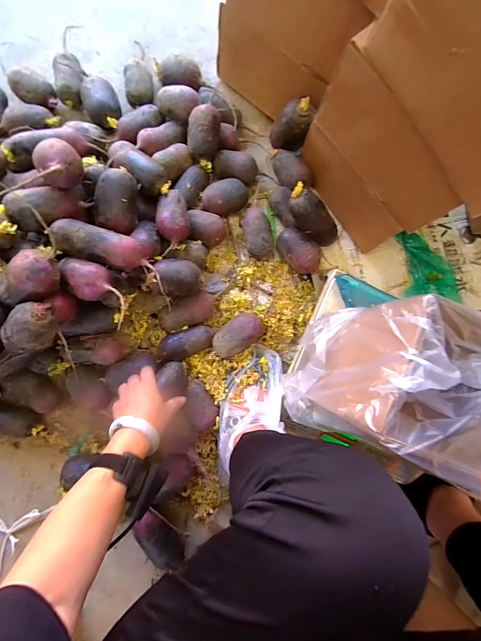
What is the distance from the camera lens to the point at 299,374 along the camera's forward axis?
0.462 meters

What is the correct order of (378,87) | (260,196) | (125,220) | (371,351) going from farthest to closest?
(260,196) → (125,220) → (378,87) → (371,351)

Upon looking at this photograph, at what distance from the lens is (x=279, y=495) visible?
0.221m

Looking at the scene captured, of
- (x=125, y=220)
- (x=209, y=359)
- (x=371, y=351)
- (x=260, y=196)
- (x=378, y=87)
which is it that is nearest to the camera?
(x=371, y=351)

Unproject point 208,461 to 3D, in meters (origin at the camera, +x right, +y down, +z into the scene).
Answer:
(-0.063, 0.275, 0.593)

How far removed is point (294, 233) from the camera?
0.603 m

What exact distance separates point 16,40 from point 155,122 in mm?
370

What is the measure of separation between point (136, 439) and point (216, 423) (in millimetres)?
184

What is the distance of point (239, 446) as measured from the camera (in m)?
0.413

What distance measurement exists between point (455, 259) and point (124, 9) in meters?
0.940

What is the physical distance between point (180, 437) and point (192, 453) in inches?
1.54

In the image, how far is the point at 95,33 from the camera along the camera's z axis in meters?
0.675

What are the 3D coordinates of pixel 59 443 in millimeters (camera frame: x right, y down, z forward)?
(-348, 236, 584)

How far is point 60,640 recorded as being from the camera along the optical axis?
237 millimetres

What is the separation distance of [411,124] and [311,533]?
467 millimetres

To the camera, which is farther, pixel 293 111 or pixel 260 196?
pixel 260 196

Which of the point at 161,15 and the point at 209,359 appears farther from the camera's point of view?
the point at 161,15

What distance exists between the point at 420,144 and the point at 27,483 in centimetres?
85.5

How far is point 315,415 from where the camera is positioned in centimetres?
43.0

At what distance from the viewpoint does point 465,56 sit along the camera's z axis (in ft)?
0.975

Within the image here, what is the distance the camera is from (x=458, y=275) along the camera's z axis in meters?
0.686

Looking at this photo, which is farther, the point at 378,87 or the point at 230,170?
the point at 230,170

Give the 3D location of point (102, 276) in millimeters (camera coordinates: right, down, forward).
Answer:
(-216, -68, 477)
